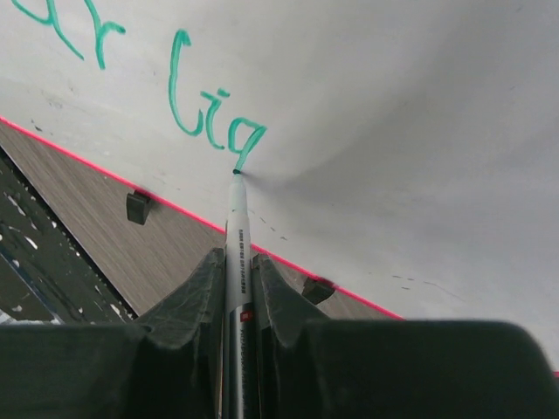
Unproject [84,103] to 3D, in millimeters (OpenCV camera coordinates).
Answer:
(-101, -55, 187)

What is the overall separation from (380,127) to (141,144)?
0.431 ft

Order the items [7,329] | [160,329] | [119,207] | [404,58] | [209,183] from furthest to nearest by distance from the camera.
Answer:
1. [119,207]
2. [209,183]
3. [404,58]
4. [160,329]
5. [7,329]

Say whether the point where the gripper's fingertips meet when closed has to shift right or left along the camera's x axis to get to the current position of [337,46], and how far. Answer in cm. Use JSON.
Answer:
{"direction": "right", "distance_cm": 3.2}

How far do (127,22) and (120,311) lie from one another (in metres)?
0.26

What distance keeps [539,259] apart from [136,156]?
0.659 ft

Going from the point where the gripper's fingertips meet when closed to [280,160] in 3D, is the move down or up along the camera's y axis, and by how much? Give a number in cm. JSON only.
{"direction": "up", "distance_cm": 4.1}

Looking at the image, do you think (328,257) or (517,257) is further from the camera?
(328,257)

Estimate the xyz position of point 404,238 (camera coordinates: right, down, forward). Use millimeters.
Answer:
(57, 13, 178)

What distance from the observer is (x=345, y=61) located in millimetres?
109

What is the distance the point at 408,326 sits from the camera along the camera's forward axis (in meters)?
0.04

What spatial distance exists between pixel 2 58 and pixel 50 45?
4.9cm

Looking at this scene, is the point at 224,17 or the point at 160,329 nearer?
the point at 160,329

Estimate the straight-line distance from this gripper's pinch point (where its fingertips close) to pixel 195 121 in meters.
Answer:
0.06

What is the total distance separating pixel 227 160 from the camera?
0.18 m

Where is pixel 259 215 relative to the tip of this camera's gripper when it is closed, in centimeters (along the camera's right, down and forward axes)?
(0.4, -1.7, 6.9)

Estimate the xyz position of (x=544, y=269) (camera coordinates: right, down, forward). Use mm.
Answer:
(104, 24, 157)

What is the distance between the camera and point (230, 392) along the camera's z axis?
3.77 inches

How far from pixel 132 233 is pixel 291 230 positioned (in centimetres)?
14.8

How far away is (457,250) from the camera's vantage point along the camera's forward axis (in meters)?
0.17

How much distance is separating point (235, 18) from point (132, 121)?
0.317 ft

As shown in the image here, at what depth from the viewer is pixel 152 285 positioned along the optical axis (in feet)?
1.01

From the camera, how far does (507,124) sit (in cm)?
10.7

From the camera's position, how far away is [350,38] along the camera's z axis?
0.336 ft

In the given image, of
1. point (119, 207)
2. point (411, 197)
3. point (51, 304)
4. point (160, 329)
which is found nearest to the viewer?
point (160, 329)

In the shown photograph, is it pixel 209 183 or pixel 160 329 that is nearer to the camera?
pixel 160 329

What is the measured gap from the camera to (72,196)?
0.29 m
